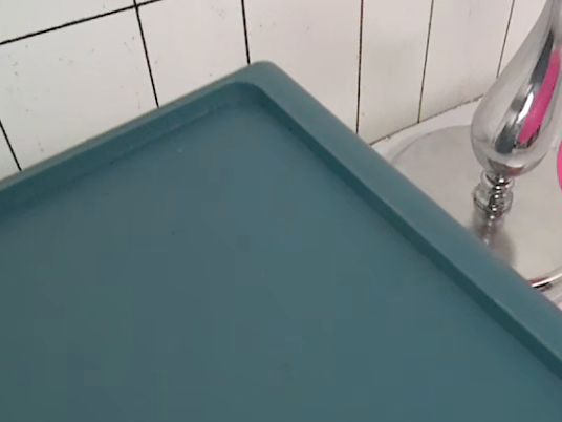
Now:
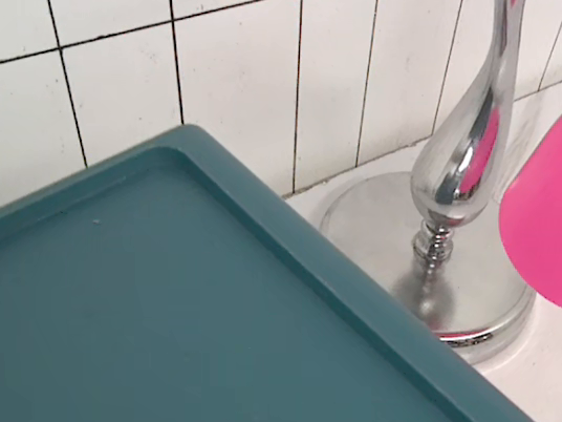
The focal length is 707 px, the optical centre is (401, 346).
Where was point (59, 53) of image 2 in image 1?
[135, 10]
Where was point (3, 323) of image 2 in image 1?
[89, 227]
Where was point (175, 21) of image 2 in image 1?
out of view
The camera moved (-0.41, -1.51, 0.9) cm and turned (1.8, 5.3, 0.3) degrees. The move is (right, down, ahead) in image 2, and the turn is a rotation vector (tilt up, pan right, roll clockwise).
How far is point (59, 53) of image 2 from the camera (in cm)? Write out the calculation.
Match in image 1: (135, 10)
Lens distortion: small, but non-square pixels can throw off triangulation
Depth ≈ 33.0 cm
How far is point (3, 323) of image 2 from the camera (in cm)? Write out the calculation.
Match in image 1: (89, 227)
Lens distortion: small, but non-square pixels can throw off triangulation
Depth ≈ 13.9 cm
